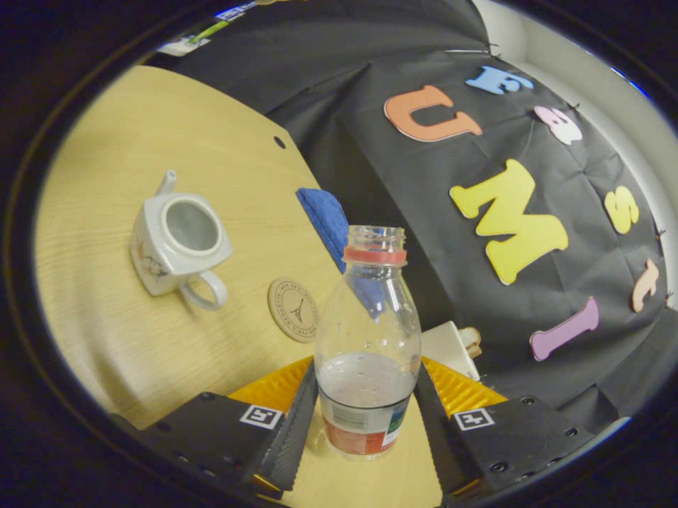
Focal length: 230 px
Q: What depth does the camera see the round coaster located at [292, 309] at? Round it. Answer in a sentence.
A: The depth at the round coaster located at [292, 309] is 25 cm.
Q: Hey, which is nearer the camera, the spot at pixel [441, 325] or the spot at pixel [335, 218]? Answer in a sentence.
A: Of the spot at pixel [441, 325] and the spot at pixel [335, 218], the lower depth value goes to the spot at pixel [335, 218].
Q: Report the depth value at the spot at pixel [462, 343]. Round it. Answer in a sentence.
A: Seen from the camera, the spot at pixel [462, 343] lies at a depth of 43 cm.
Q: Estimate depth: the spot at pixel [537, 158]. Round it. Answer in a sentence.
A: The distance from the camera to the spot at pixel [537, 158] is 51 cm.
